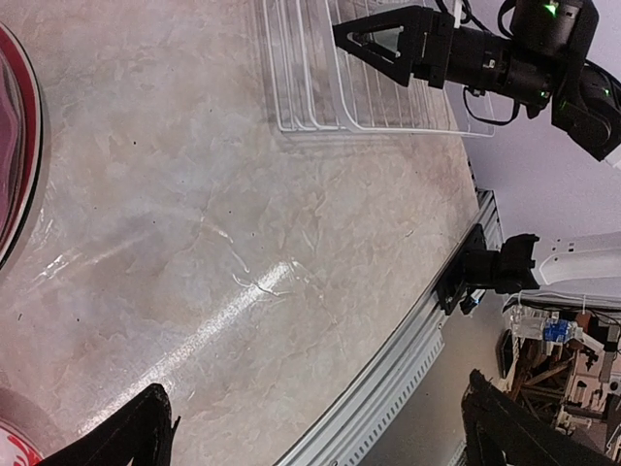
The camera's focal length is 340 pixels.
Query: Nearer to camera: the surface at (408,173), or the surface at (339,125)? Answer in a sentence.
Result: It looks like the surface at (339,125) is nearer.
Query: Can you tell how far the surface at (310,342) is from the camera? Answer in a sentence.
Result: That's 14.0 in.
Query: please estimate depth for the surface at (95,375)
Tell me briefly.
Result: About 8.5 in from the camera.
